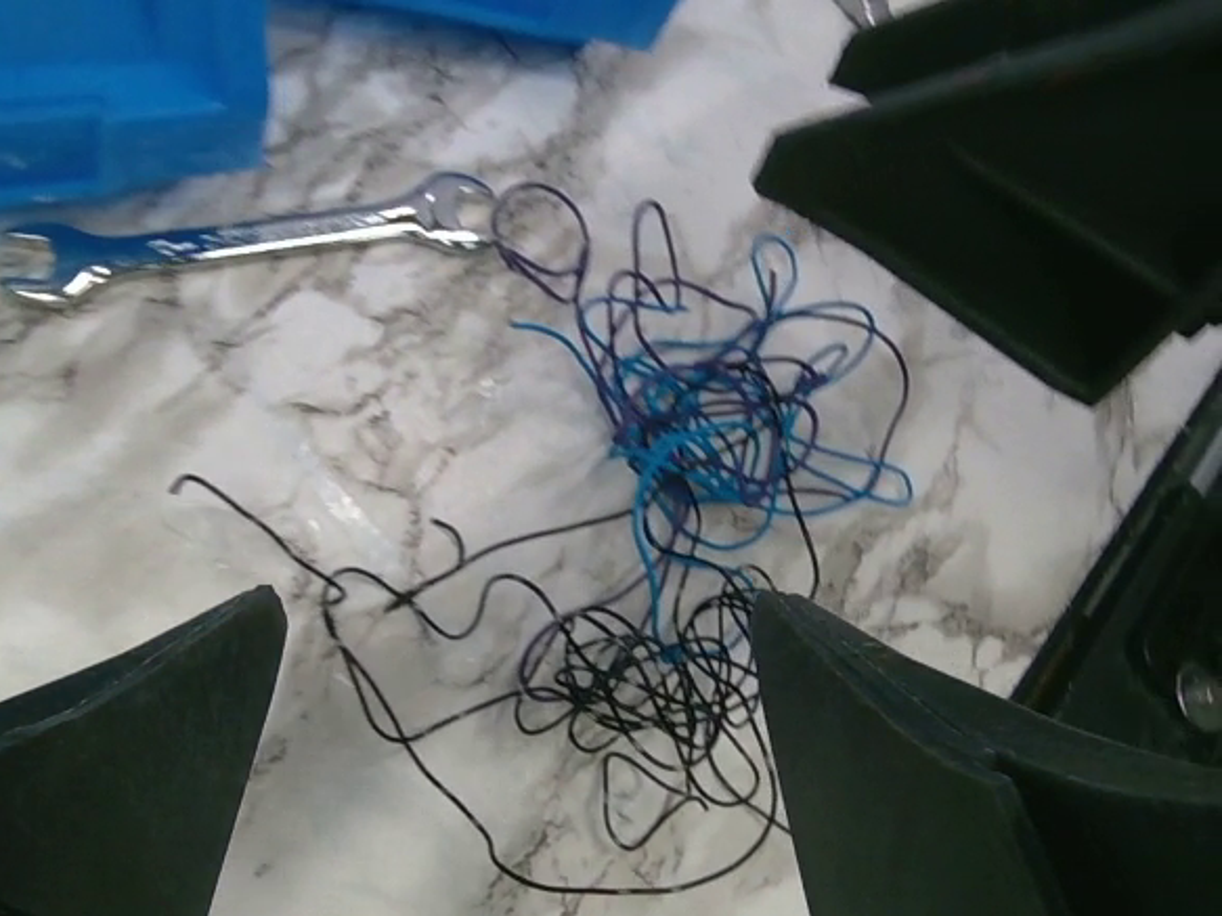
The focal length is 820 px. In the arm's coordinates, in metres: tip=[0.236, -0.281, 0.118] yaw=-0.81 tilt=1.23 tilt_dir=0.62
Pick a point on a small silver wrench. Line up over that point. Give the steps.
Small silver wrench: at (86, 260)
Going straight down, the gripper lands at: (412, 681)
Offset right in the picture ≈ -0.101 m
Offset up in the picture ≈ 0.111 m
Picture right, in the arm's axes = (cos(yaw), sin(yaw)) = (cos(-0.81), sin(-0.81)) = (0.689, -0.724)
Picture up, in the arm's axes = (-sin(yaw), cos(yaw)) = (0.724, 0.689)
Move = offset right × picture right + offset up × picture up = -0.101 × (0.689, -0.724) + 0.111 × (0.724, 0.689) = (0.011, 0.150) m
New position = tip + move = (0.236, -0.281) + (0.011, 0.150) = (0.247, -0.131) m
Length of the move = √(0.011² + 0.150²) = 0.150 m
Lined up before moving (within 0.02 m)? 0.150 ≥ 0.02, so no
